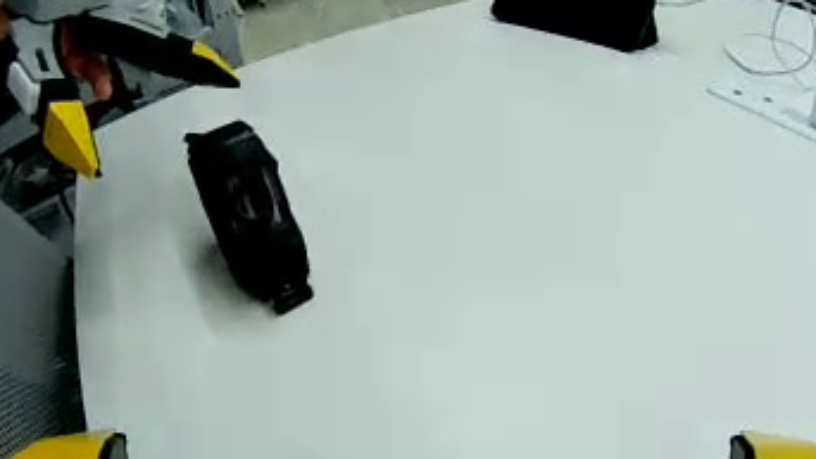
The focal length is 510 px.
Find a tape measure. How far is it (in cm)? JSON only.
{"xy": [248, 217], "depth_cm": 26.0}
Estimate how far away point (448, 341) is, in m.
0.248
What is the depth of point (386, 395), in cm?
22.5
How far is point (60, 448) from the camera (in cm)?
8.1
